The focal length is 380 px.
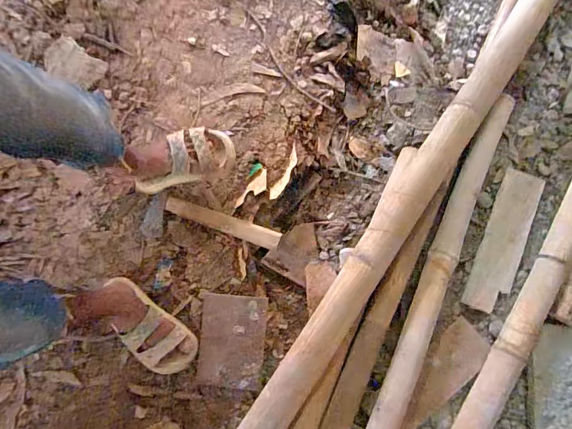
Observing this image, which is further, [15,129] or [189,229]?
[189,229]

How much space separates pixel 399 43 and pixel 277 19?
35.7cm

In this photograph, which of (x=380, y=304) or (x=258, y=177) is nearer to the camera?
(x=380, y=304)

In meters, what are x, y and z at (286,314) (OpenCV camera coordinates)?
(0.004, 0.233, 0.893)

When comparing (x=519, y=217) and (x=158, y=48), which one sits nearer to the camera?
(x=519, y=217)

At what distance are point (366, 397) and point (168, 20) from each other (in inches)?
43.34

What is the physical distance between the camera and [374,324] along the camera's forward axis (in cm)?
83.0

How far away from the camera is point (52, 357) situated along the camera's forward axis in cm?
91.5

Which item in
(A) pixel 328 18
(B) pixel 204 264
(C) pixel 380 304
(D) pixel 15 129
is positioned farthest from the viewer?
(A) pixel 328 18

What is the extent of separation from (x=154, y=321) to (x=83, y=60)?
737 mm

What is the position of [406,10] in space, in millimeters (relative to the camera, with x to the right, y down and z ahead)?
(352, -596, 1080)

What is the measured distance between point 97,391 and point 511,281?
97.2cm

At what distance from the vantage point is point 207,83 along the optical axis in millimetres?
1031

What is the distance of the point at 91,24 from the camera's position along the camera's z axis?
1099mm

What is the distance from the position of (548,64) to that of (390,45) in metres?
0.46

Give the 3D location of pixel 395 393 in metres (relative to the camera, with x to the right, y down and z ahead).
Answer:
(0.228, 0.372, 0.773)

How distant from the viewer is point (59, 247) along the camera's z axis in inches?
39.27

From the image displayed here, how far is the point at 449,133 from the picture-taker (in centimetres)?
83.0

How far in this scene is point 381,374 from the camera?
0.81 m

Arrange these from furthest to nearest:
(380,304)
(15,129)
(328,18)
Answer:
(328,18), (380,304), (15,129)

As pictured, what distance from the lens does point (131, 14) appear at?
1.11m

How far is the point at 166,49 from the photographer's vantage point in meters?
1.08

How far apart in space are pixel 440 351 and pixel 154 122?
35.72 inches
